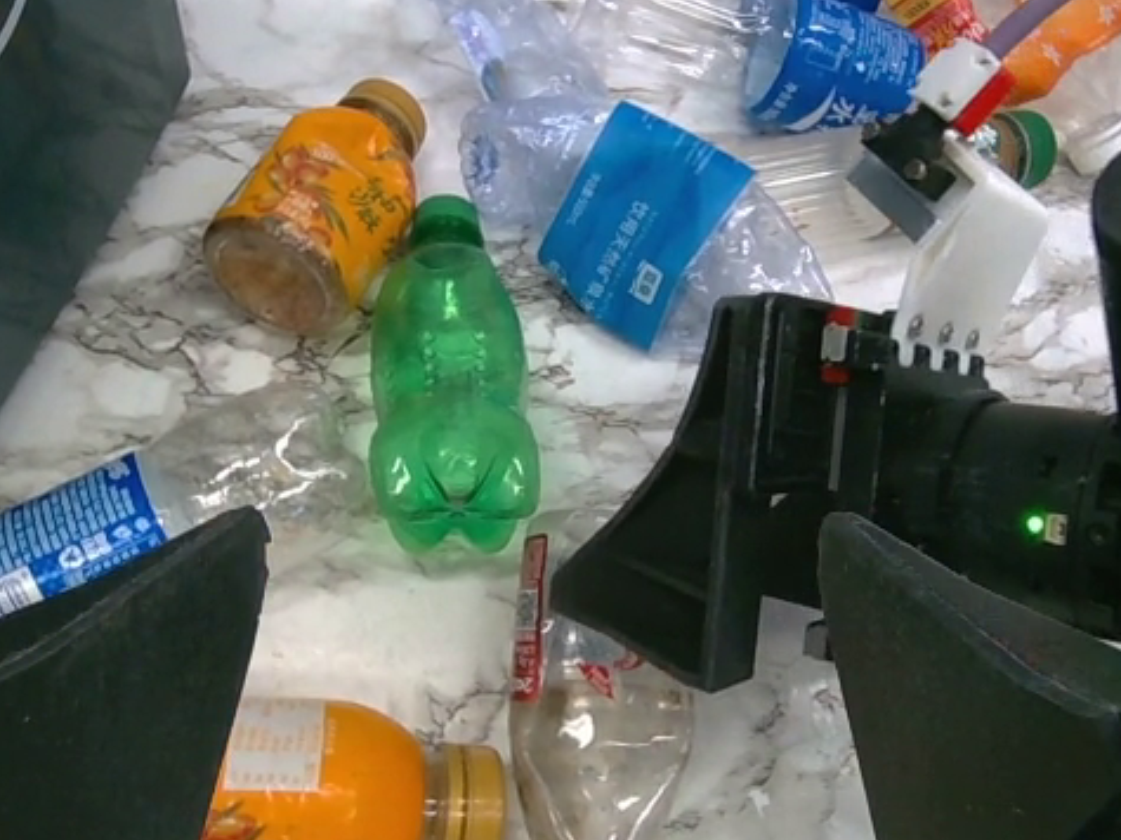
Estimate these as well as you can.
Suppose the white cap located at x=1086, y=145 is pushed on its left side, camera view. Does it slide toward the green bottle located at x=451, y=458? no
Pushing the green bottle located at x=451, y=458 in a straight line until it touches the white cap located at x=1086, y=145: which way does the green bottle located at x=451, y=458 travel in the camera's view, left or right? right
